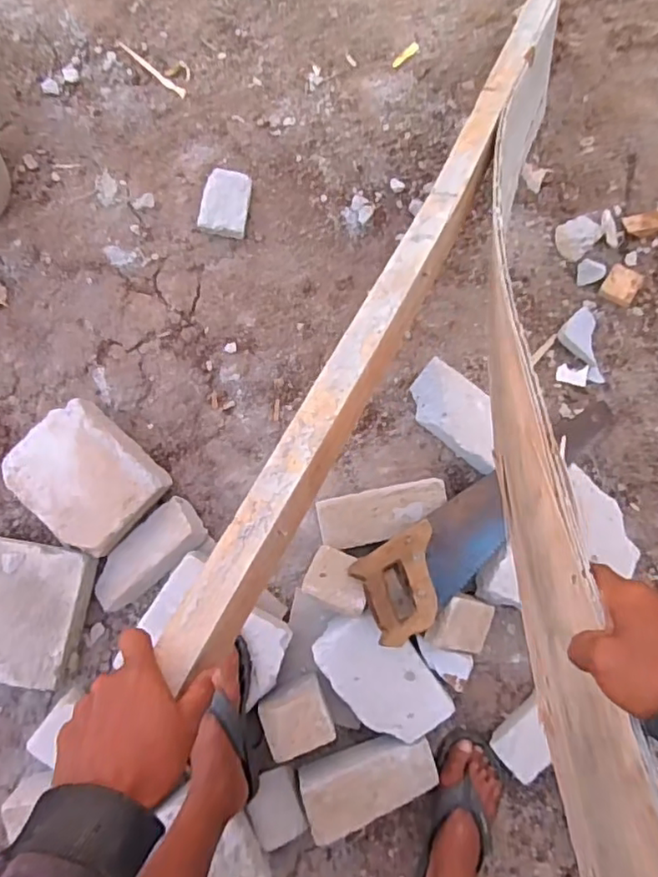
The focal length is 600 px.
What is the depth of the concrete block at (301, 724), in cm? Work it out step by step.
Opposite edges: (284, 685), (307, 753)
True span ≈ 10.6 cm
Span in pixels = √((307 - 284)² + (753 - 685)²) = 72 px
Depth = focal length · true span / span in pixels = 600 · 10.6 / 72 = 88.3 cm
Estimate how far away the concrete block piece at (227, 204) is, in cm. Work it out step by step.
Opposite edges: (233, 170), (219, 236)
True span ≈ 11.2 cm
Span in pixels = √((233 - 219)² + (236 - 170)²) = 67 px
Depth = focal length · true span / span in pixels = 600 · 11.2 / 67 = 100.3 cm
